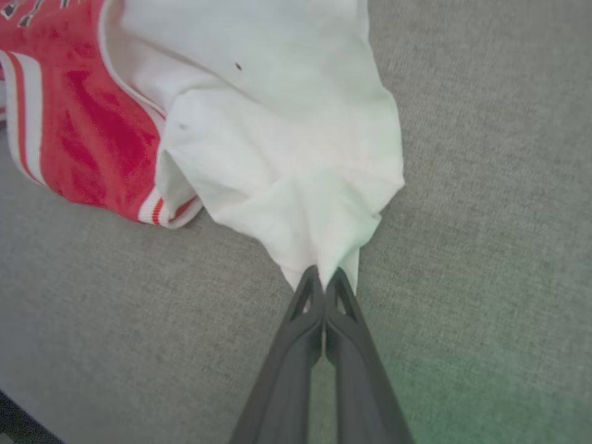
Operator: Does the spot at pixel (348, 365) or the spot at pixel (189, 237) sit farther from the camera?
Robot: spot at pixel (189, 237)
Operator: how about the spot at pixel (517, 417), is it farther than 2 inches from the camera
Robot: Yes.
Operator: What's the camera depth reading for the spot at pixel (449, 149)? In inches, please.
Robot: 4.7
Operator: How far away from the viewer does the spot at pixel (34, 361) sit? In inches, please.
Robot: 5.5
